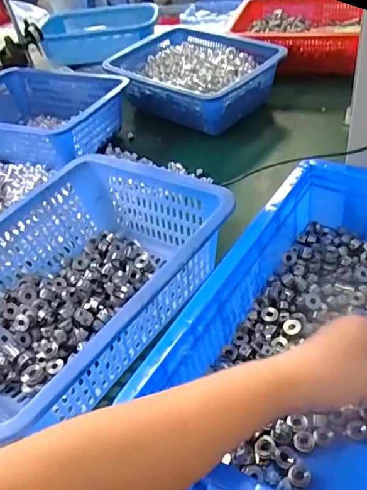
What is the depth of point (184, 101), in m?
0.877
